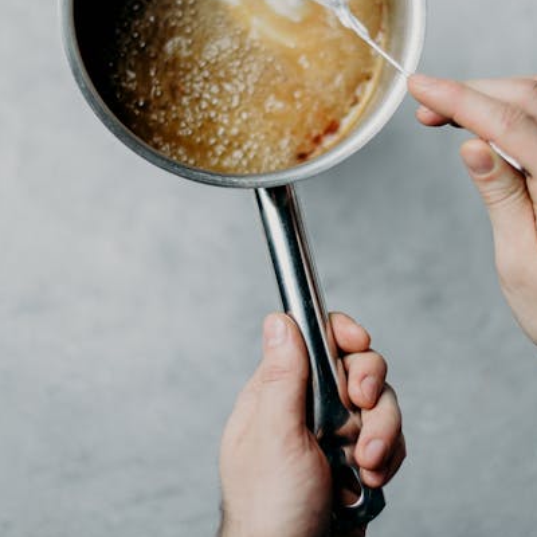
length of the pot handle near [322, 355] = 0.159 m.
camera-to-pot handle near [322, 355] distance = 0.676 m.
